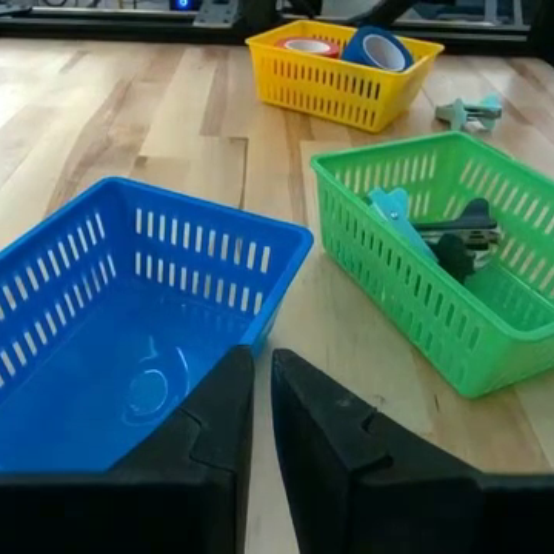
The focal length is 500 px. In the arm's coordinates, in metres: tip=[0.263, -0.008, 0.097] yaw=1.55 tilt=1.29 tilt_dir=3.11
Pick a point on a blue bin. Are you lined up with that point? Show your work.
Blue bin: pixel (90, 333)
Going straight down, the gripper lands: below the picture
Offset right in the picture ≈ -0.072 m
Offset up in the picture ≈ 0.115 m
Picture right, in the arm's axes = (cos(yaw), sin(yaw)) = (cos(1.55), sin(1.55)) = (0.021, 1.000)
Picture up, in the arm's axes = (-sin(yaw), cos(yaw)) = (-1.000, 0.021)
Move = offset right × picture right + offset up × picture up = -0.072 × (0.021, 1.000) + 0.115 × (-1.000, 0.021) = (-0.117, -0.070) m
New position = tip + move = (0.263, -0.008) + (-0.117, -0.070) = (0.146, -0.078) m
Length of the move = √((-0.117)² + (-0.070)²) = 0.136 m
Lined up (within 0.02 m)? 0.136 ≥ 0.02, so no
